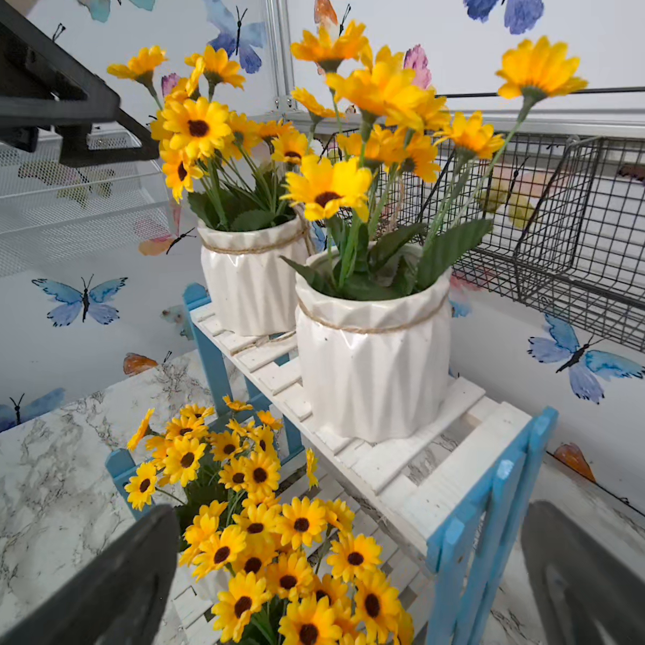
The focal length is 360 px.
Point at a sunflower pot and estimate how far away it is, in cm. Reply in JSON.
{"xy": [251, 283], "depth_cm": 26.9}
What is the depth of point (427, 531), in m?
0.162
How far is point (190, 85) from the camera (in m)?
0.212
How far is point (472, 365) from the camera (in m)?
0.609
